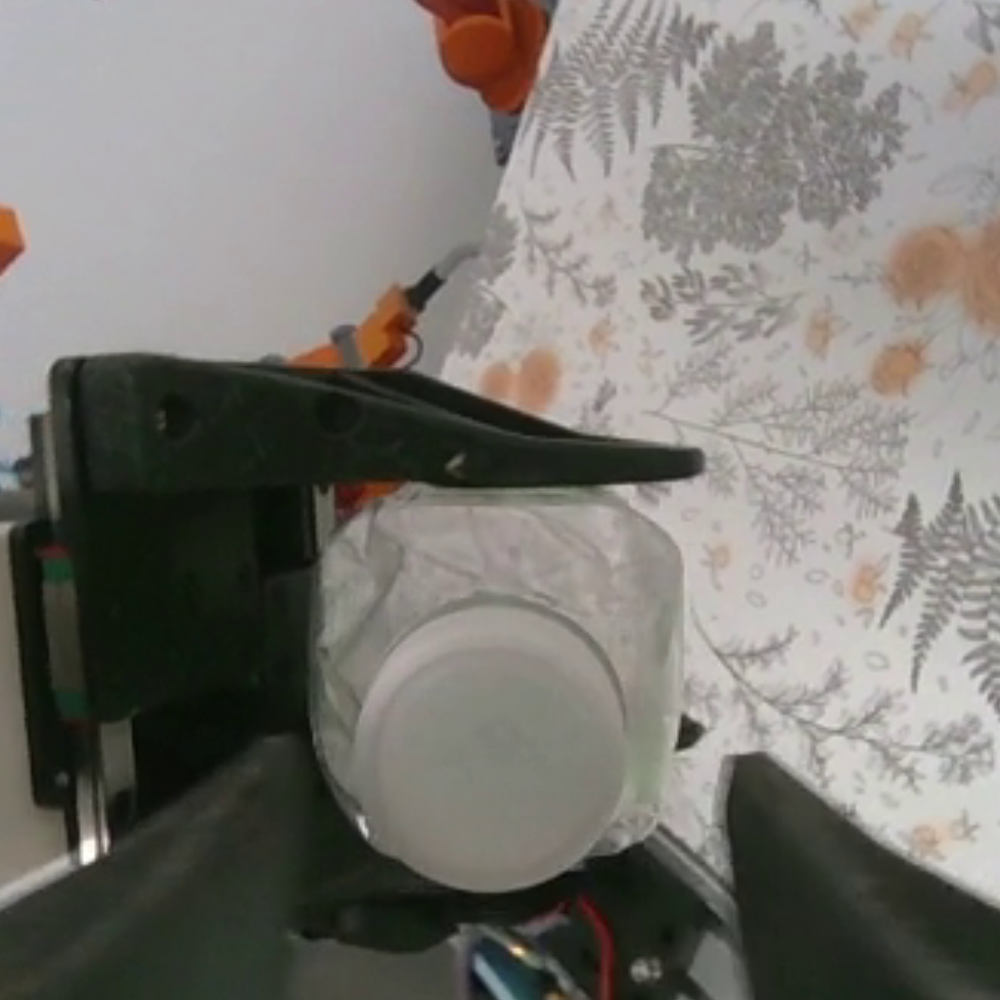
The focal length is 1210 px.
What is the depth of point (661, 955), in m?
0.50
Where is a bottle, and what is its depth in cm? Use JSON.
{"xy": [498, 664], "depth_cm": 13.5}
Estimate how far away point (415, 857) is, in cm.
14.1
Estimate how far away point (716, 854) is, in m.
0.49
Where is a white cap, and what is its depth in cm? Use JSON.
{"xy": [492, 750], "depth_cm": 13.7}
